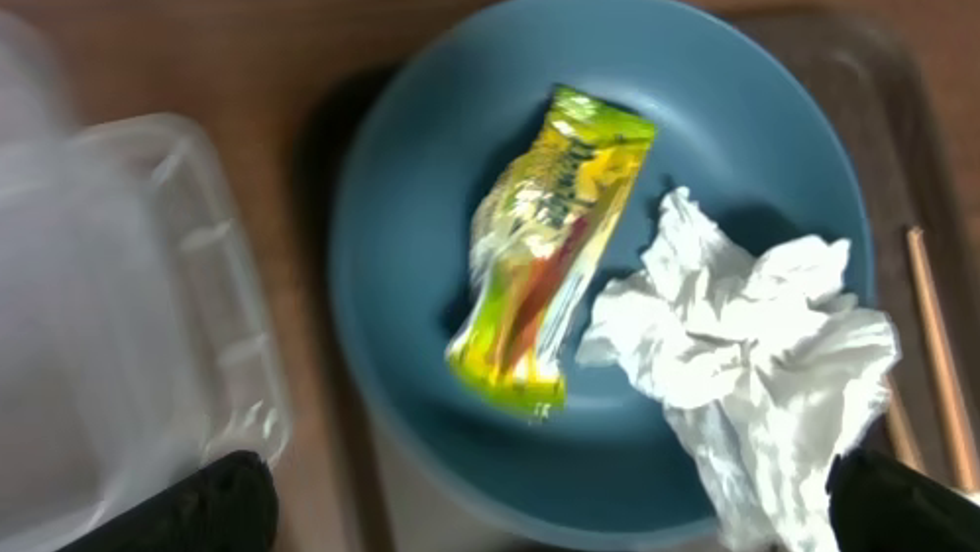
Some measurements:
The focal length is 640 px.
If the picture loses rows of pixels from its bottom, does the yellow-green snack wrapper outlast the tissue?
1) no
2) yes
2) yes
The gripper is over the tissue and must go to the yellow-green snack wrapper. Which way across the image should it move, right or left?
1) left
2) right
1) left
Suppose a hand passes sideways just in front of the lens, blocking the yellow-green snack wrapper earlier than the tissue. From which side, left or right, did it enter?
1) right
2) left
2) left
